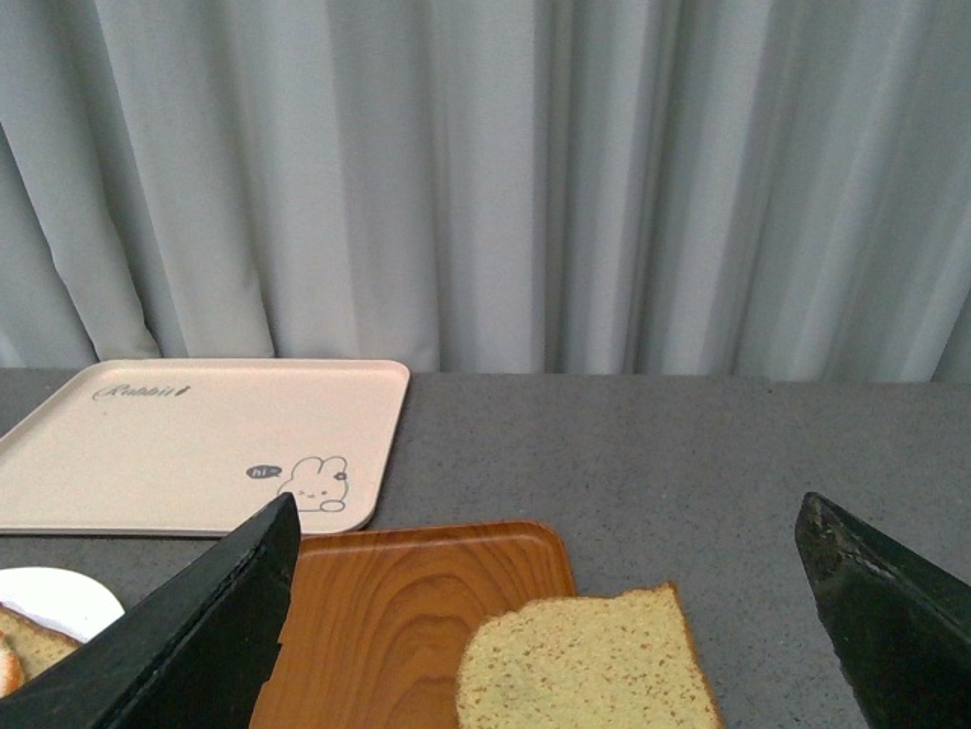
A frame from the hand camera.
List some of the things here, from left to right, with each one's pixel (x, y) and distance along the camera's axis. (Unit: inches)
1. bread slice: [37, 646]; 14.4 in
2. white plate: [76, 605]; 15.7 in
3. pink cutting board: [140, 447]; 22.9 in
4. brown wooden tray: [377, 631]; 16.0 in
5. bread slice: [628, 659]; 13.8 in
6. gray curtain: [782, 189]; 24.5 in

